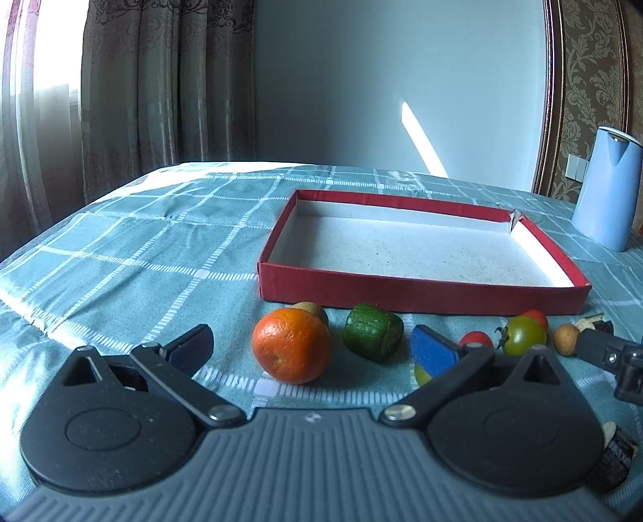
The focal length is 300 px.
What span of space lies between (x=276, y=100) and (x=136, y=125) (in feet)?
2.156

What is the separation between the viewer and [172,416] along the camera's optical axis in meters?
0.054

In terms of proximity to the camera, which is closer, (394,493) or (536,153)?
(394,493)

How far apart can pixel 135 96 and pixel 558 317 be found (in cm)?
105.5

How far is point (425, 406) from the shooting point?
61mm

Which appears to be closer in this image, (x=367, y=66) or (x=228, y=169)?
(x=228, y=169)

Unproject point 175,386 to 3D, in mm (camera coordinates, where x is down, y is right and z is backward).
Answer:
(35, -37, -68)

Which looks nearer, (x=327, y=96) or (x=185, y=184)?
(x=185, y=184)

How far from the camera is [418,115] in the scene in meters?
1.017

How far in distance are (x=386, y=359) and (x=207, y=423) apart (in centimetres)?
14.4

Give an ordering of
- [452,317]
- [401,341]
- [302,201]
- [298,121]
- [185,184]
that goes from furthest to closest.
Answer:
[298,121], [185,184], [302,201], [452,317], [401,341]

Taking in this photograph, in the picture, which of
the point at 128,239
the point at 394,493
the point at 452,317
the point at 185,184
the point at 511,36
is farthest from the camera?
the point at 511,36

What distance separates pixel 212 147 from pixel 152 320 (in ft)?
3.542

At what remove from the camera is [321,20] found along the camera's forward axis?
0.970 metres

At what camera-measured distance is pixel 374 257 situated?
0.292m

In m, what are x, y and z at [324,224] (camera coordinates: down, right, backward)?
(-0.036, 0.013, -0.357)

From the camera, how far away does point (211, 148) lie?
3.674ft

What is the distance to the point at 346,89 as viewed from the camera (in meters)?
1.077

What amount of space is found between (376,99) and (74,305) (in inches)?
46.13

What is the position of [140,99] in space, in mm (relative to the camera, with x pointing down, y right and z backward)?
(-469, -522, -709)

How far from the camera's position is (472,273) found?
0.899ft

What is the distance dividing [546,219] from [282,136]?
3.627 feet

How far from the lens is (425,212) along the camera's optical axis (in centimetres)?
36.6
